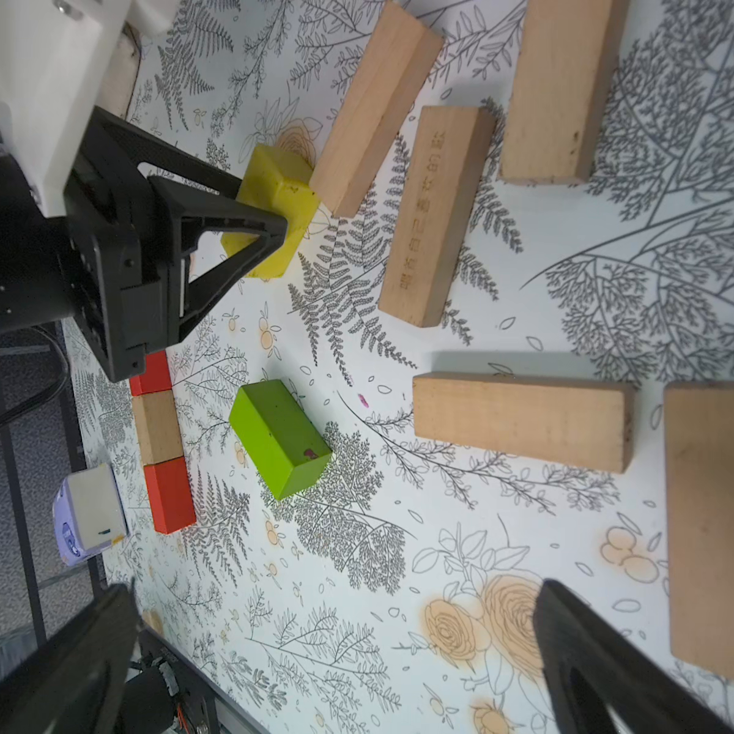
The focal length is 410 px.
How long is it, the green block located at (284,444) (meters)? Reply in plain English.
Probably 0.068 m.
Can you estimate how wide the green block located at (284,444) actually is (meters)? Reply in plain English.
Roughly 0.040 m.
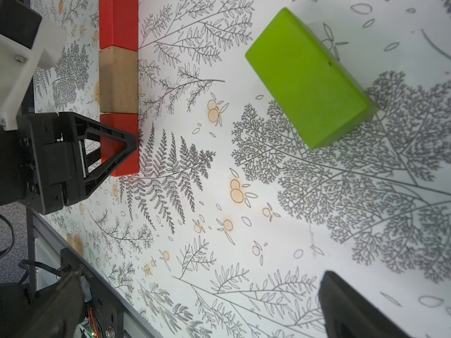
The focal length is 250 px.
Can you estimate how wide the tan block located at (116,59) actually is (meters)? Reply in plain English.
Roughly 0.038 m.
